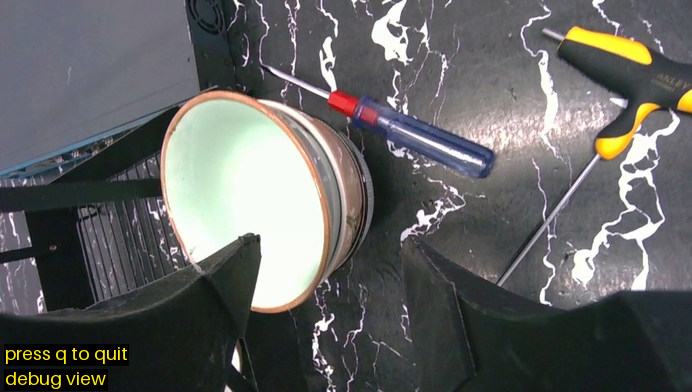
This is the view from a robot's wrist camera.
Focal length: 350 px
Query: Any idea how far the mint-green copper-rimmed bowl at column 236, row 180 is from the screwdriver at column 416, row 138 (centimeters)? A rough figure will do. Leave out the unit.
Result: 12
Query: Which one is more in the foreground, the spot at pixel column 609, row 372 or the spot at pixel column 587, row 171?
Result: spot at pixel column 609, row 372
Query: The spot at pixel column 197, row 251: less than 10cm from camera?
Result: No
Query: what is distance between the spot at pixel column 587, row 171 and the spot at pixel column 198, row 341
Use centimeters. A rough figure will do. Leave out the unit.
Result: 21
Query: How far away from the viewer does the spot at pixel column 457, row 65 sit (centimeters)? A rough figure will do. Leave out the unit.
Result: 23
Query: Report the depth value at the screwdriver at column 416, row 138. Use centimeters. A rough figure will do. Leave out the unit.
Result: 23
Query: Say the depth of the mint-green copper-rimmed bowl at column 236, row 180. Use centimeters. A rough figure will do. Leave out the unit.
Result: 21
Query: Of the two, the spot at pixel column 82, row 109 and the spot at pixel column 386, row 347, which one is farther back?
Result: spot at pixel column 82, row 109
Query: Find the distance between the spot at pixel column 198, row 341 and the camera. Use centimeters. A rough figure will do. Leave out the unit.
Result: 8
